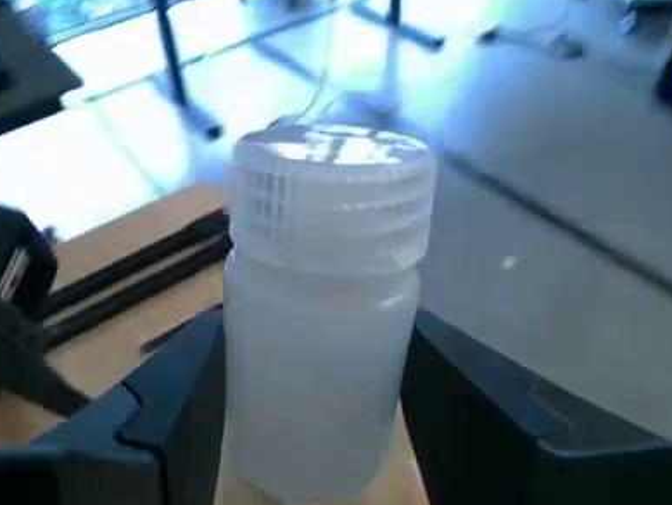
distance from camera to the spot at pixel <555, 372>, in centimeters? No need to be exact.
Approx. 167 cm.
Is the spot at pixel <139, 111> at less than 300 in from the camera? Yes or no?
Yes.
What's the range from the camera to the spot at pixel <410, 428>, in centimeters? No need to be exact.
Approx. 10 cm.
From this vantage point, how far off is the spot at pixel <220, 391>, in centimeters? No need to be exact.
Approx. 9 cm.
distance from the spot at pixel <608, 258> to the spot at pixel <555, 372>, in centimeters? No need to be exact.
Approx. 53 cm.
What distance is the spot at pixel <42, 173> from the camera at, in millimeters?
Approx. 2391 mm.
